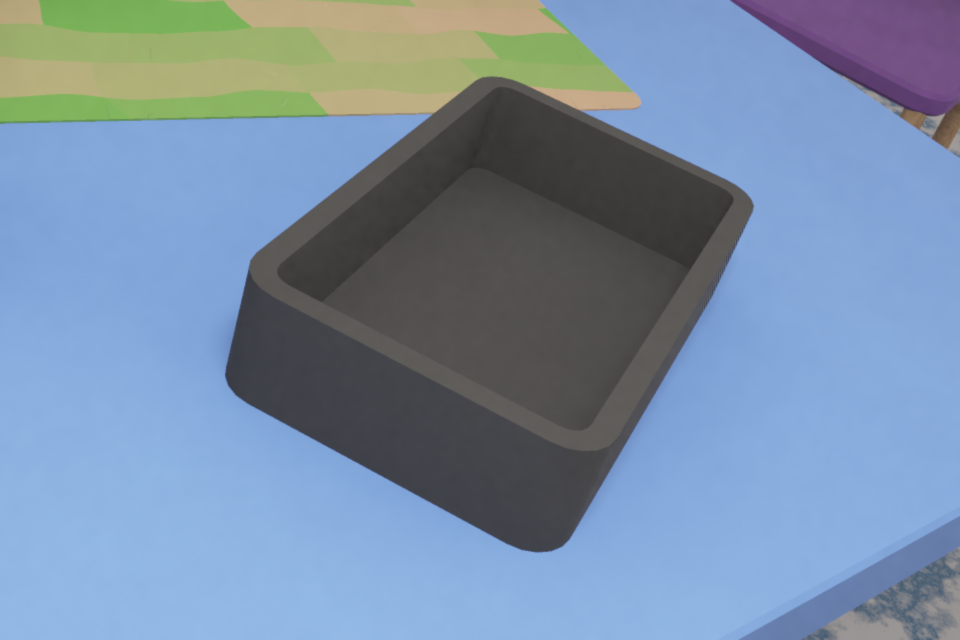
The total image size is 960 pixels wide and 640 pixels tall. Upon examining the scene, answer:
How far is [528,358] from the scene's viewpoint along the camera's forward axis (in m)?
0.435

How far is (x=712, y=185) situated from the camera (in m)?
0.490

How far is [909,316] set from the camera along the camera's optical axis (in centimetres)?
53.4

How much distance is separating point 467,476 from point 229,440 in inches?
2.60

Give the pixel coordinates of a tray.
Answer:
[497, 294]

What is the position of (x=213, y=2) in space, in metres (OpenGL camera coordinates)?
(-0.112, 0.134, -0.575)

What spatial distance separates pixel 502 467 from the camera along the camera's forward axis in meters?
0.359

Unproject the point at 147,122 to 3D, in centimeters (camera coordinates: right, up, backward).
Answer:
(-11.9, 7.1, -48.8)

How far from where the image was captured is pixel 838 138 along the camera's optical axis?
25.61 inches

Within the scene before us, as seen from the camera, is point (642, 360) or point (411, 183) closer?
point (642, 360)

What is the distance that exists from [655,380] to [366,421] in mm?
90

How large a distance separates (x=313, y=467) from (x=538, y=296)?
0.123 meters

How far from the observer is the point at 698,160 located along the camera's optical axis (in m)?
0.589

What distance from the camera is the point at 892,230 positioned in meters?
0.589

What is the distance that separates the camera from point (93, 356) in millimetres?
383

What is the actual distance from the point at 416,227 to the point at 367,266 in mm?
34

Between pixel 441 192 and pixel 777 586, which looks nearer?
pixel 777 586

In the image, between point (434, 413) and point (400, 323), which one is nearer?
point (434, 413)
